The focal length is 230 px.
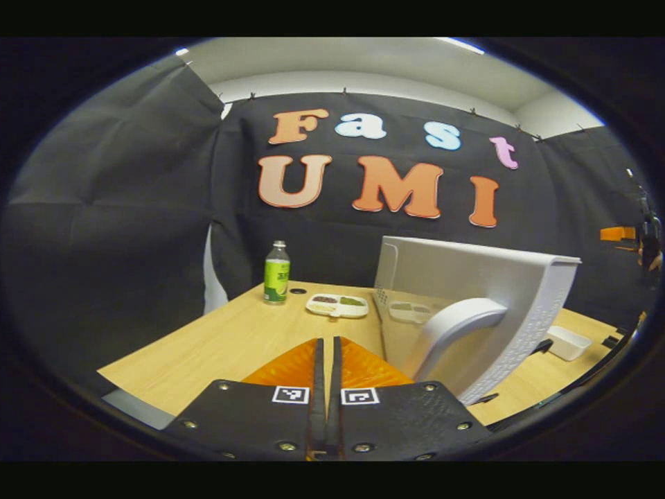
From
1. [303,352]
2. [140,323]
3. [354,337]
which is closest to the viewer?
[303,352]

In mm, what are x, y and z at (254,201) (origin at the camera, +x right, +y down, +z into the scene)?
(-389, -276, 1039)

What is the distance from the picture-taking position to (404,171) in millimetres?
952

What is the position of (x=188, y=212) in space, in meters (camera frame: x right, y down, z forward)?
(-0.652, -0.195, 0.839)

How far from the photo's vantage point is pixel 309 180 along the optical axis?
973mm

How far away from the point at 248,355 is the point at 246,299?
0.340 metres

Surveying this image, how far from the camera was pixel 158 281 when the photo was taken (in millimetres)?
704

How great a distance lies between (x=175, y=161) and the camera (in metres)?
0.723

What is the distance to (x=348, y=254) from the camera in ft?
3.267

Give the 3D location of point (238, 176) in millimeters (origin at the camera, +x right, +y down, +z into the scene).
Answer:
(-503, -452, 1062)

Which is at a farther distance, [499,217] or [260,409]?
[499,217]

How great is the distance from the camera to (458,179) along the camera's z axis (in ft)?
3.047

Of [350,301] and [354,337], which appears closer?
[354,337]

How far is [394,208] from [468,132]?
756 millimetres

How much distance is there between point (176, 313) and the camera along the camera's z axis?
2.708 ft

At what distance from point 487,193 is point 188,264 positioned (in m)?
1.543

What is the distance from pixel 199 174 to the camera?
893mm

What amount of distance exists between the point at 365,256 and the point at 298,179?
1.676 ft

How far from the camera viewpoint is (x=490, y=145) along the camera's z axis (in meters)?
0.903

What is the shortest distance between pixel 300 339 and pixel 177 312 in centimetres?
78.5

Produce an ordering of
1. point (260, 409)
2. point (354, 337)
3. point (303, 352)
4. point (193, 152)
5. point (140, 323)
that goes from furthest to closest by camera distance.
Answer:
1. point (193, 152)
2. point (140, 323)
3. point (354, 337)
4. point (303, 352)
5. point (260, 409)

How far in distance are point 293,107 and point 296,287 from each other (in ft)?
3.629

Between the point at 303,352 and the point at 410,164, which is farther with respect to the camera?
the point at 410,164
